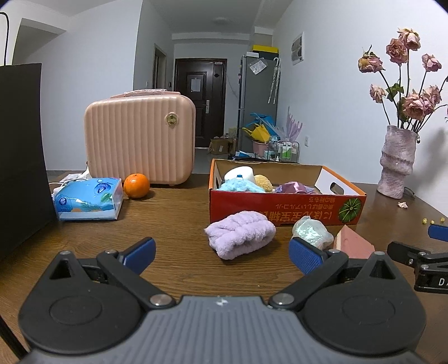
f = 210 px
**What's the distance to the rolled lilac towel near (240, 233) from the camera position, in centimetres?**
Approximately 27.8 cm.

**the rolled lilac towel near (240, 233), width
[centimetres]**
Approximately 6.2 cm.

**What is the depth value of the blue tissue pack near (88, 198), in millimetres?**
Depth: 341 mm.

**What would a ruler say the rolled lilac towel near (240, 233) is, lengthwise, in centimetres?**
About 9.7 cm.

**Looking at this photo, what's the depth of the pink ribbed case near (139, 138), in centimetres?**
I'd estimate 48.2 cm.

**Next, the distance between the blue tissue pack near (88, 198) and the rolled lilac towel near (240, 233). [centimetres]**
It comes to 29.0 cm.

